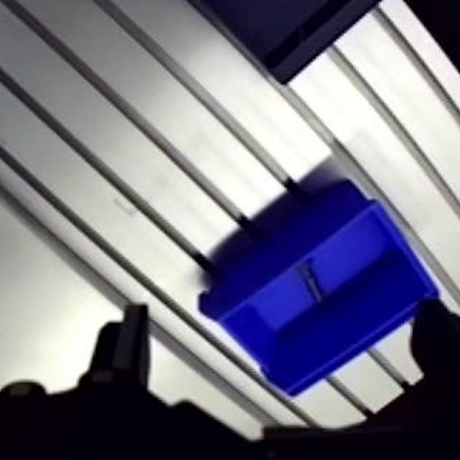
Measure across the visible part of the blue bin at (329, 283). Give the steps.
Physical size ≈ 12.0 cm
Edge pixels: (273, 235), (361, 351)
Apparent size = √((361 - 273)² + (351 - 235)²) = 146 px
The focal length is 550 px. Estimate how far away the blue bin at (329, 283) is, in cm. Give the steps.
Depth = focal length · physical size / apparent size = 550 · 12.0 / 146 = 45.2 cm
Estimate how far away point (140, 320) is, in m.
0.153
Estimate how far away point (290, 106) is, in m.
0.420
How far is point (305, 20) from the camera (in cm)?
38.6
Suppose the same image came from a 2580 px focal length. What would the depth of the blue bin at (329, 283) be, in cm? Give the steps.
Depth = focal length · physical size / apparent size = 2580 · 12.0 / 146 = 212.1 cm
